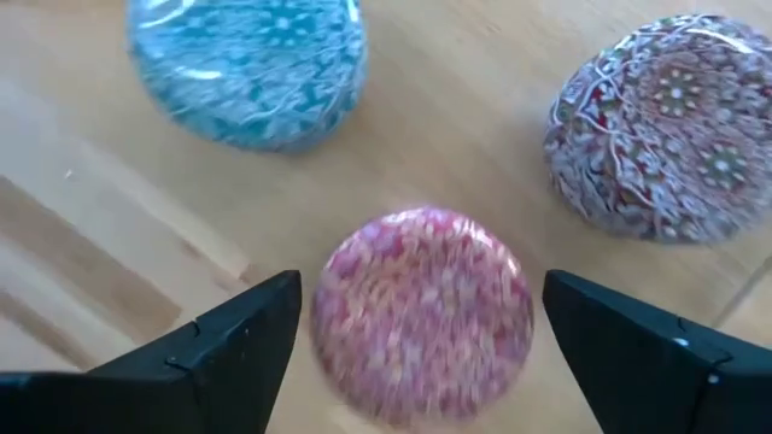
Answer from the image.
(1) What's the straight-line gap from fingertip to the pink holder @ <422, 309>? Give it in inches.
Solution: 0.3 in
